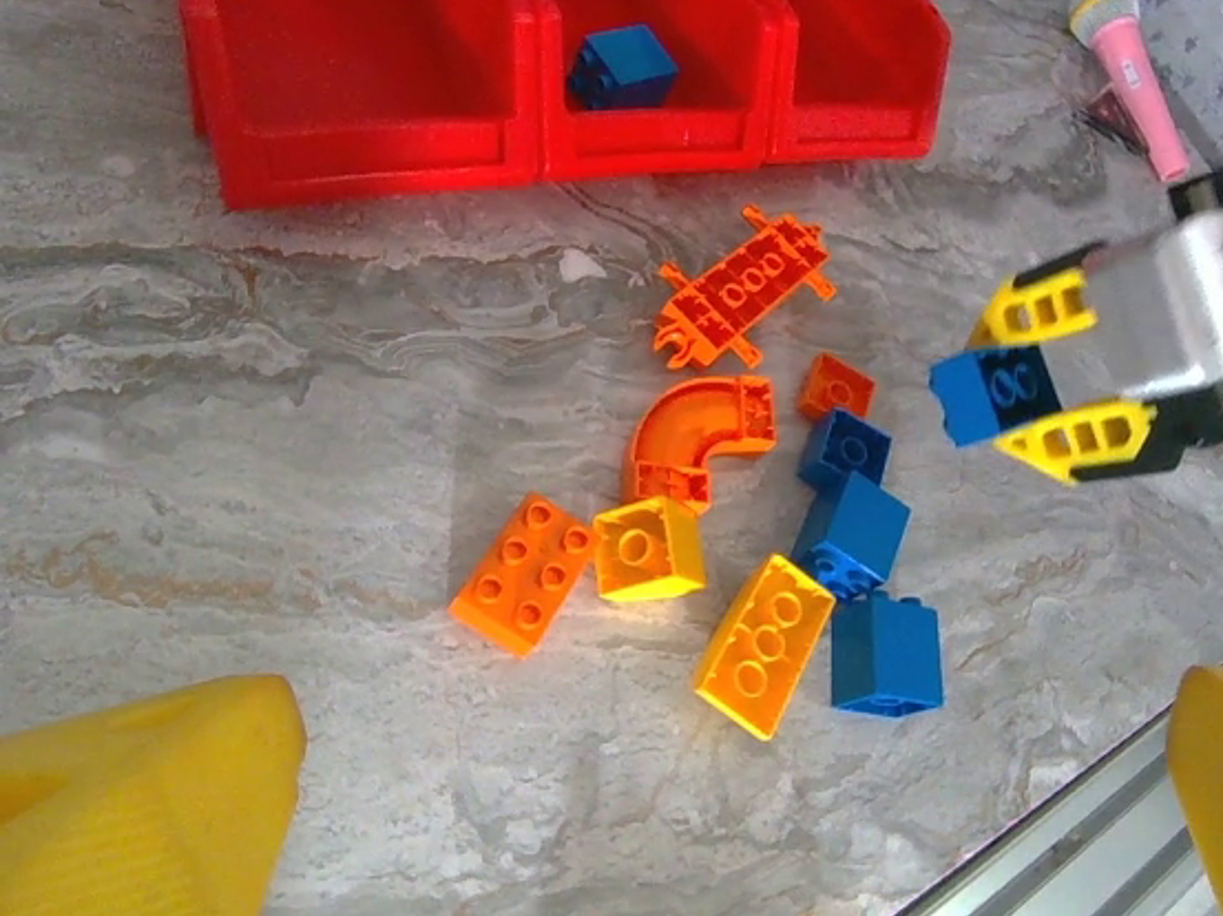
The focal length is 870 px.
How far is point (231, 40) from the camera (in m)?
0.364
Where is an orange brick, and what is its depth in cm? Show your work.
Position in the image: (509, 602)
Opposite edges: (486, 636), (567, 515)
Span in the image = √((567 − 486)² + (636 − 515)²) = 146 px
Physical span ≈ 5.0 cm
Distance from the camera = focal length × physical span ÷ span in the image = 870 × 5.0 ÷ 146 = 29.8 cm
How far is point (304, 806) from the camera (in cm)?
25.9
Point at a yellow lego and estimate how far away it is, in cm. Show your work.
Position in the image: (764, 642)
Opposite edges: (721, 622), (806, 664)
Span in the image = √((806 − 721)² + (664 − 622)²) = 95 px
Physical span ≈ 3.7 cm
Distance from the camera = focal length × physical span ÷ span in the image = 870 × 3.7 ÷ 95 = 33.9 cm
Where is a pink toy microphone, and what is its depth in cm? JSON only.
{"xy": [1109, 1], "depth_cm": 67.7}
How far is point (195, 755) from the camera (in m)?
0.077
